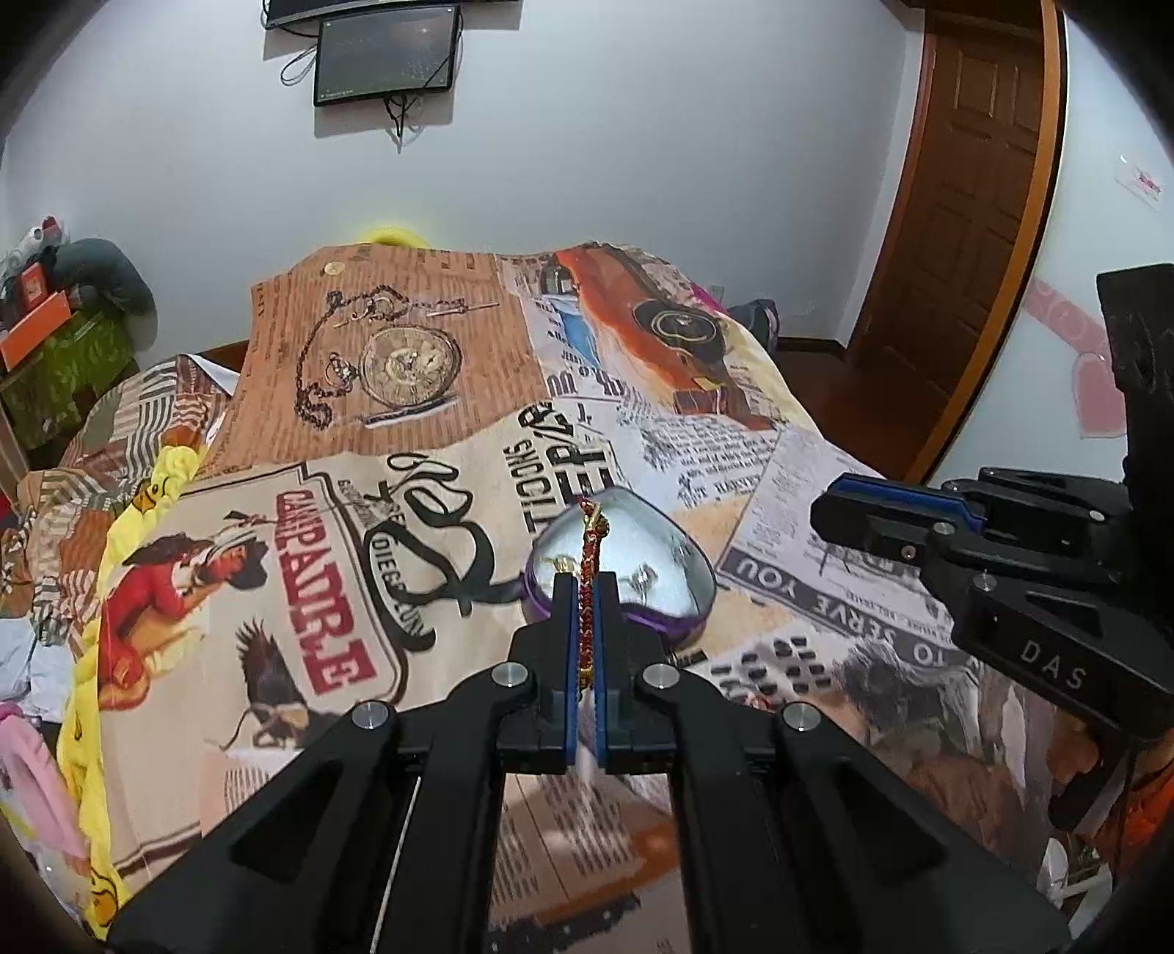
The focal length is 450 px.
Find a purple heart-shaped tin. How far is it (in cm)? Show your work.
Pixel: (664, 569)
Opposite edges: (532, 544), (716, 583)
Size in the image = √((716 - 532)² + (583 - 544)²) = 188 px
True size ≈ 10.1 cm
Distance from the camera = focal length × true size / size in the image = 450 × 10.1 / 188 = 24.2 cm
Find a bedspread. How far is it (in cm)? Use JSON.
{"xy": [367, 587], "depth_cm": 24.2}
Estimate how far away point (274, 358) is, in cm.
46.8
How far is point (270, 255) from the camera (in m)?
1.021
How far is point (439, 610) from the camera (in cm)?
23.0
